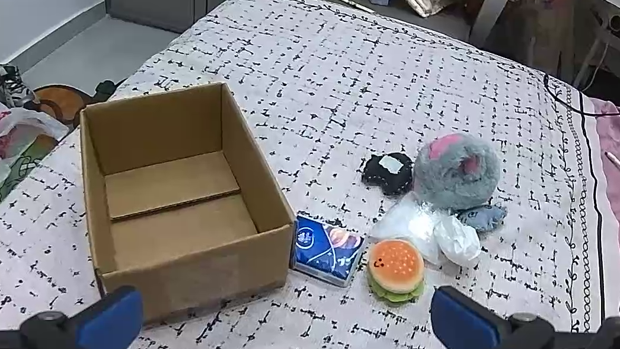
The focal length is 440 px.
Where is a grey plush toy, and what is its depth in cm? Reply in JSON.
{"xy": [456, 175], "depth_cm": 43.2}
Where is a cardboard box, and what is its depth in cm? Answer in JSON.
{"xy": [189, 218], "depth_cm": 43.7}
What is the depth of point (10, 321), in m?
0.332
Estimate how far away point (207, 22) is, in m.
0.718
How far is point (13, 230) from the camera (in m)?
0.391
